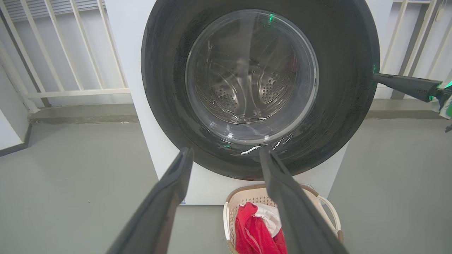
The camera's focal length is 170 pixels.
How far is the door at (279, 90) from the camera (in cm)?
35.7
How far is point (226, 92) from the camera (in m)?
0.482
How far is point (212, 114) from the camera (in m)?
0.498
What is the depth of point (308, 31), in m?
0.337
